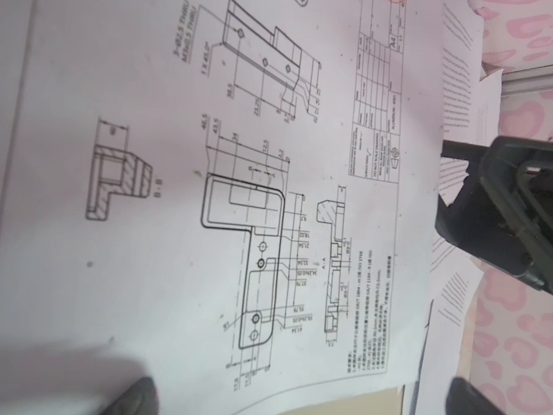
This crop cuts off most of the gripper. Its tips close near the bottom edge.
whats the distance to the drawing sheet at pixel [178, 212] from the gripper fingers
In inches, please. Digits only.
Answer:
2.6
